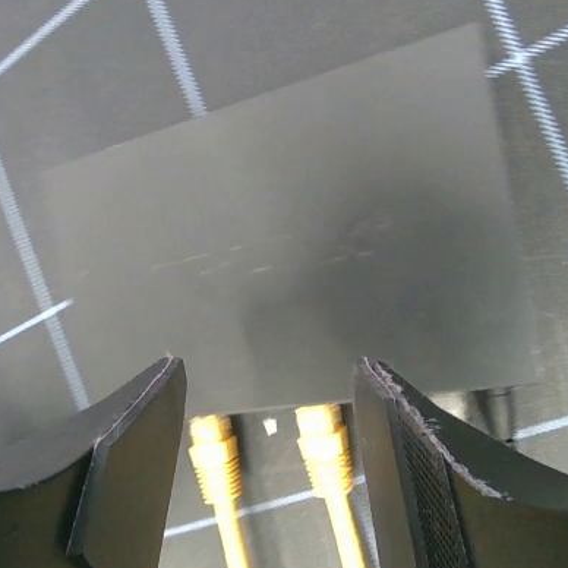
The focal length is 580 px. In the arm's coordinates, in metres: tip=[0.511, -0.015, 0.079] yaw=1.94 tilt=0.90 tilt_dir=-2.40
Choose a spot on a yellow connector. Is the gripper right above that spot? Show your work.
Yellow connector: pixel (324, 436)
Spot straight below the gripper: (314, 360)
Offset right in the picture ≈ 0.000 m
Offset up in the picture ≈ -0.028 m
Picture right, in the arm's axes = (cos(yaw), sin(yaw)) = (cos(1.94), sin(1.94)) = (-0.361, 0.933)
Picture up, in the arm's axes = (-sin(yaw), cos(yaw)) = (-0.933, -0.361)
Move = offset right · picture right + offset up · picture up = 0.000 · (-0.361, 0.933) + (-0.028) · (-0.933, -0.361) = (0.026, 0.010) m
Target = tip + move = (0.511, -0.015) + (0.026, 0.010) = (0.537, -0.005) m
Length of the move = √(0.026² + 0.010²) = 0.028 m
Lined up (within 0.02 m)? 0.028 ≥ 0.02, so no
